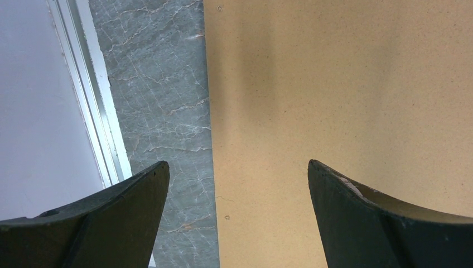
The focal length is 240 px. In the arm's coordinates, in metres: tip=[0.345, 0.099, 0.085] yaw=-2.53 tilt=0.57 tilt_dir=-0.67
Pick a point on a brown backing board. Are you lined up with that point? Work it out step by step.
Brown backing board: at (340, 75)
Spot straight below the gripper: (252, 128)
Error right in the image ≈ 0.069 m
Error up in the image ≈ 0.047 m
Image right, in the arm's axes = (cos(yaw), sin(yaw)) = (cos(-2.53), sin(-2.53)) = (-0.819, -0.574)
Image up, in the arm's axes = (-sin(yaw), cos(yaw)) = (0.574, -0.819)
Move = error right × image right + error up × image up = 0.069 × (-0.819, -0.574) + 0.047 × (0.574, -0.819) = (-0.030, -0.078) m
New position = tip + move = (0.345, 0.099) + (-0.030, -0.078) = (0.315, 0.021) m
Distance to move = √((-0.030)² + (-0.078)²) = 0.084 m
Lined up (within 0.02 m)? 0.084 ≥ 0.02, so no
